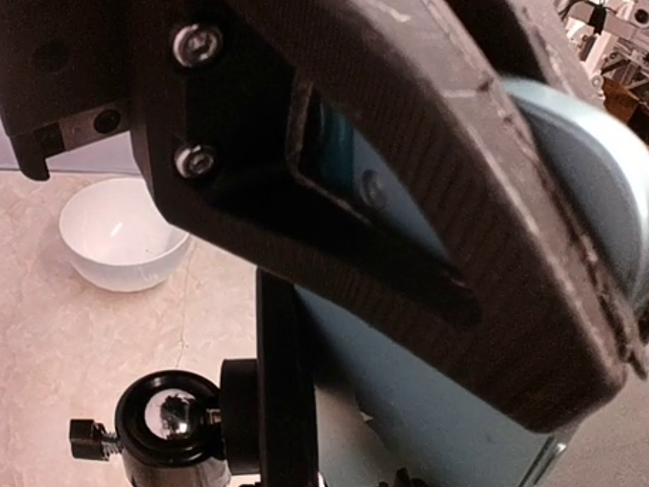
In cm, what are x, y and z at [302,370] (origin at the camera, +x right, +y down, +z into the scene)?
(-0.4, 2.6, 10.0)

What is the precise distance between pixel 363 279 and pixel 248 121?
3.0 cm

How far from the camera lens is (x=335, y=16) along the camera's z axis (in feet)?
0.137

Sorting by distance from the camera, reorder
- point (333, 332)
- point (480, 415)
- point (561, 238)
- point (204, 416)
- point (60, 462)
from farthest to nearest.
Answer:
point (60, 462) > point (204, 416) > point (333, 332) > point (480, 415) > point (561, 238)

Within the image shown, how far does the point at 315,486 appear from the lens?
83 mm

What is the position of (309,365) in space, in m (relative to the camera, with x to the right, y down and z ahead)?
(-0.003, 0.027, 0.109)

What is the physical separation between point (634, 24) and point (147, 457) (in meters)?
0.821

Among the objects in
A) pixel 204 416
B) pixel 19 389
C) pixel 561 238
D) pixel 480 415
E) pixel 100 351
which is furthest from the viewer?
pixel 100 351

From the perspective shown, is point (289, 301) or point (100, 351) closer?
point (289, 301)

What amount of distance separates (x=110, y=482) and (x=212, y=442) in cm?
20.4

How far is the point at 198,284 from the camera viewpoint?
0.454 m

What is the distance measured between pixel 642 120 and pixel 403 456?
13.209 ft

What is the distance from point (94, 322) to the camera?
39.0cm

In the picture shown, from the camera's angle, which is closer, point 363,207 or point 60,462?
point 363,207

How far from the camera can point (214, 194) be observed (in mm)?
75

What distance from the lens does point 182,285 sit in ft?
1.475

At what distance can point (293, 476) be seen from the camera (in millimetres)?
82

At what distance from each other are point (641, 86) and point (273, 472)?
4374 mm

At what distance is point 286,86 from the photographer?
0.070 m

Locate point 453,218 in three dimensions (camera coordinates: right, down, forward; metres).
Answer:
(0.011, -0.002, 0.043)

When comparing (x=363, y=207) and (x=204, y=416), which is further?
(x=204, y=416)

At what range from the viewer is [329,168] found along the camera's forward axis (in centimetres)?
7.3

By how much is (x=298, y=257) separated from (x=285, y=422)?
0.041 m
